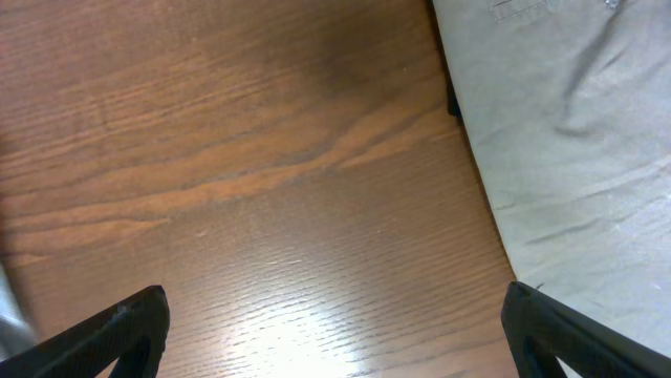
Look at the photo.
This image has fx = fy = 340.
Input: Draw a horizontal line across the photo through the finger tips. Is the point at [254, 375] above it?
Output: No.
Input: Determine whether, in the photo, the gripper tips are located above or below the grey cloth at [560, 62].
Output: Below.
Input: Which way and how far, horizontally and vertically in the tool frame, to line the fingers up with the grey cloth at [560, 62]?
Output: 6.0 inches to the right, 2.1 inches up.
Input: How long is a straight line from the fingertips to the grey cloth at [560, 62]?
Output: 9.3 inches.
